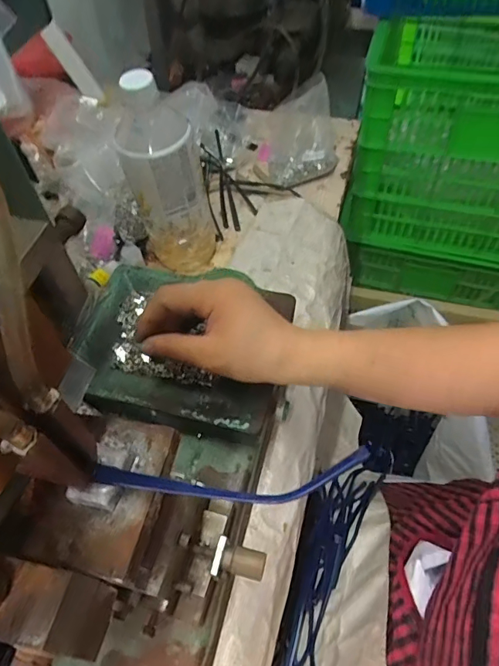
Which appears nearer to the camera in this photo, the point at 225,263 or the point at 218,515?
the point at 218,515

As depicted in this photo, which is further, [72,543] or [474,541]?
[474,541]

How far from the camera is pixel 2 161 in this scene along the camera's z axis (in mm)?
325

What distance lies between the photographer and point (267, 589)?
15.45 inches

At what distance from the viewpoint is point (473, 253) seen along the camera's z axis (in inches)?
90.27

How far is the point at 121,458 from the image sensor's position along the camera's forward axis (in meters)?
0.242

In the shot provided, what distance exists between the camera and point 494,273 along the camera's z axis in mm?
2285

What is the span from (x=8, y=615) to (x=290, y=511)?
0.949 ft

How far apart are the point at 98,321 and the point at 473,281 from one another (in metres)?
2.361

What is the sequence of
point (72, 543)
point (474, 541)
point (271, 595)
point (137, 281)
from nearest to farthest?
point (72, 543)
point (474, 541)
point (271, 595)
point (137, 281)

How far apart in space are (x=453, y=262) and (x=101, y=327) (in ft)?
7.368

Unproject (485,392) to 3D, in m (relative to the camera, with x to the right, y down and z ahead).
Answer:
(0.194, 0.049, 0.374)

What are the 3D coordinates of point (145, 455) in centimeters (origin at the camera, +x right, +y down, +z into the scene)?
(-5.7, 6.8, 25.1)

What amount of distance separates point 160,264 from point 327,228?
0.958 feet

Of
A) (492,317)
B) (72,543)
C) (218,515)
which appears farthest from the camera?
(492,317)

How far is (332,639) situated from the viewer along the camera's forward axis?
0.450 meters

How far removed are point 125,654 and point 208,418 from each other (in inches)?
7.11

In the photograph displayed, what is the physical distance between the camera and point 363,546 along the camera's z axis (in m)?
0.541

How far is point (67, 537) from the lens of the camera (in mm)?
228

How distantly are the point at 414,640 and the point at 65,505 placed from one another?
29.6 cm

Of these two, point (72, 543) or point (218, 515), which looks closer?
point (72, 543)

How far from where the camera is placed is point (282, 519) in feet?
1.427

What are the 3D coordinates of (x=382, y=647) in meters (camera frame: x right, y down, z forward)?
(0.111, 0.263, 0.380)
